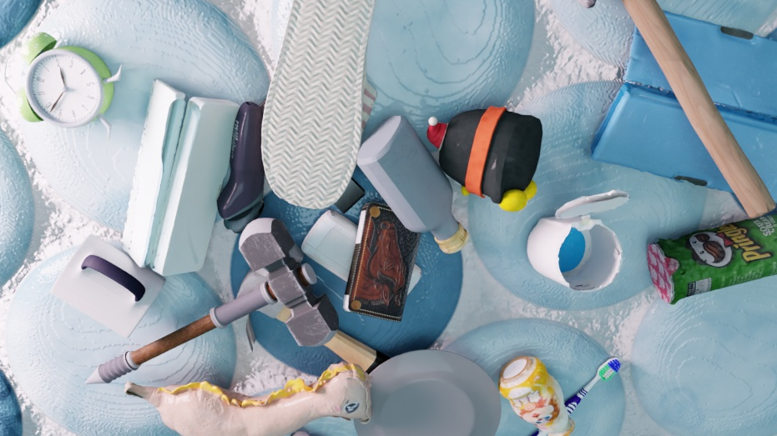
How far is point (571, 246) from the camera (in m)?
0.762
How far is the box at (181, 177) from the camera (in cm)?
82.8
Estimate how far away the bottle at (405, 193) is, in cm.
81.9
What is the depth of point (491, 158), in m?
0.755
